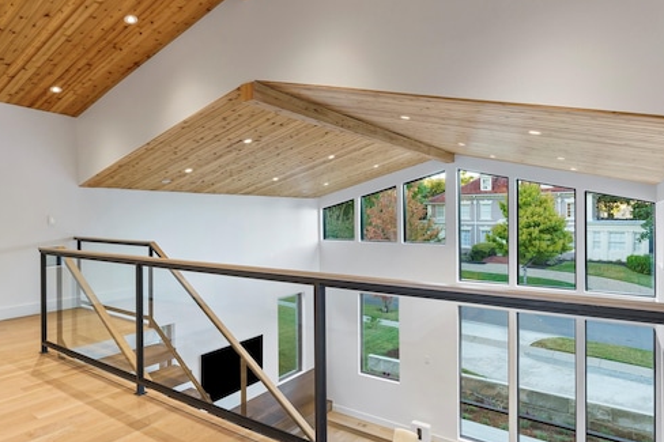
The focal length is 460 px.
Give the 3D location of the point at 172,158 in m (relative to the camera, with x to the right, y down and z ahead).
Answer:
(-2.36, -0.92, 6.51)

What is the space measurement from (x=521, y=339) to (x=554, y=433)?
5.38m

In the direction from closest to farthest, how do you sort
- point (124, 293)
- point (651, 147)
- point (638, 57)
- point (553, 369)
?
point (638, 57) < point (124, 293) < point (651, 147) < point (553, 369)

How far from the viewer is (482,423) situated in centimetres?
475

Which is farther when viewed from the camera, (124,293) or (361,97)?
(361,97)

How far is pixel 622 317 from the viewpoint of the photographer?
1.59m

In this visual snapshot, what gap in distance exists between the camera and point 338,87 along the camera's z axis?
4.23m

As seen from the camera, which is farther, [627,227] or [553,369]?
[627,227]

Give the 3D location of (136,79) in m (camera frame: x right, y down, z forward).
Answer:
(-2.64, -1.91, 5.90)

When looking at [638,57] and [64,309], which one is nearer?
[638,57]

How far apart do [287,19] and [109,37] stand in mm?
2168

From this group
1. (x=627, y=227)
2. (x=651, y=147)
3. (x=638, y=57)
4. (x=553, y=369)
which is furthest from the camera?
(x=627, y=227)

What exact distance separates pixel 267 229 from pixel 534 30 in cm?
818

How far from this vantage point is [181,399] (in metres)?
3.06

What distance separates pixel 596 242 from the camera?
360 inches

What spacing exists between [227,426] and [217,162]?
201 inches

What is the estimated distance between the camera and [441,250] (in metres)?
10.6

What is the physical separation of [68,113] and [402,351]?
654 centimetres

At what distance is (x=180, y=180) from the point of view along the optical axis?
7.74 meters

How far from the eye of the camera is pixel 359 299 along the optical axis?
3.13 m

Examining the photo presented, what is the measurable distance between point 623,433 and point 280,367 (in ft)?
24.2

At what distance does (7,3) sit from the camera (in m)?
4.02

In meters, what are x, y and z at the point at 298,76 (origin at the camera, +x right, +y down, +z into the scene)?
(-0.34, -1.42, 4.46)
